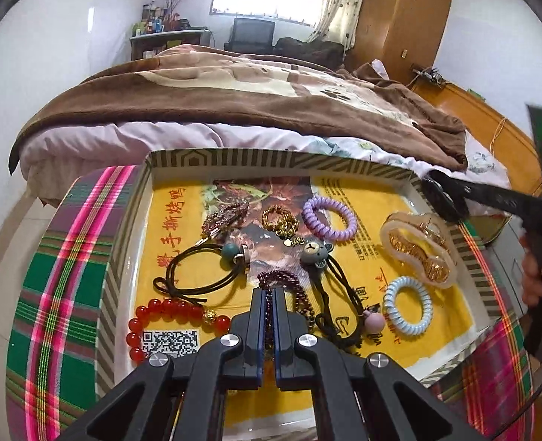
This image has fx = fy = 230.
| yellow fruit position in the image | yellow fruit not visible |
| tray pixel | x=220, y=160 |
